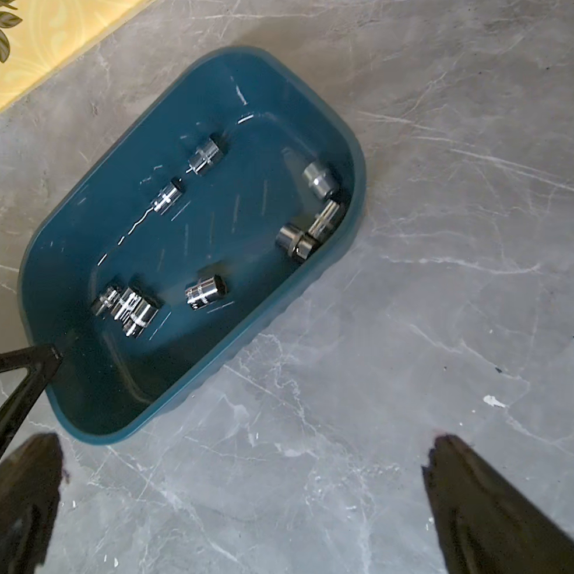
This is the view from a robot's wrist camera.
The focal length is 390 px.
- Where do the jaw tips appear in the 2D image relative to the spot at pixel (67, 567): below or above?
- above
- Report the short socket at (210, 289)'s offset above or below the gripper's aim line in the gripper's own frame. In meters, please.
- down: 0.077 m
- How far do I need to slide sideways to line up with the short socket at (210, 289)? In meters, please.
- left: 0.017 m
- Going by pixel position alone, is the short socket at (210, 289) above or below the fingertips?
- above
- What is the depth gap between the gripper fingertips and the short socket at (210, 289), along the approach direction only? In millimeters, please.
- 178 mm
